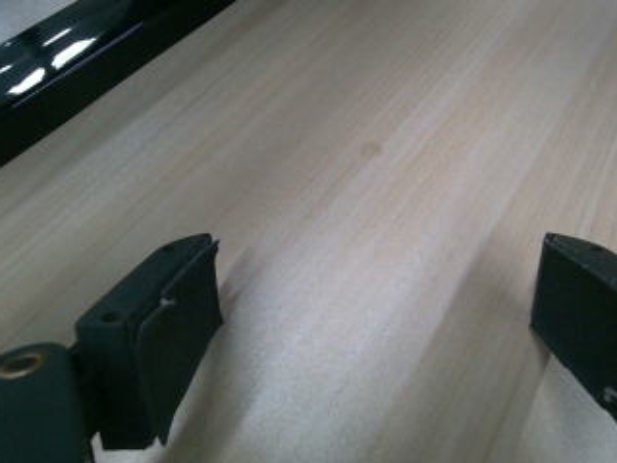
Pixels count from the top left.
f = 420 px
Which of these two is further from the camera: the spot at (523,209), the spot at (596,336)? The spot at (523,209).
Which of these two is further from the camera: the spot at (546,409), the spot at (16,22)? The spot at (16,22).
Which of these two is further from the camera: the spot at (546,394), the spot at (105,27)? The spot at (105,27).
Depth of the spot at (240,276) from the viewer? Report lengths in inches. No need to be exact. 4 inches.
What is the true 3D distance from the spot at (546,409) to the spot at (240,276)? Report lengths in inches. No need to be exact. 3 inches.
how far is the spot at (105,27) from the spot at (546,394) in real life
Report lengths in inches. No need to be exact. 7 inches.
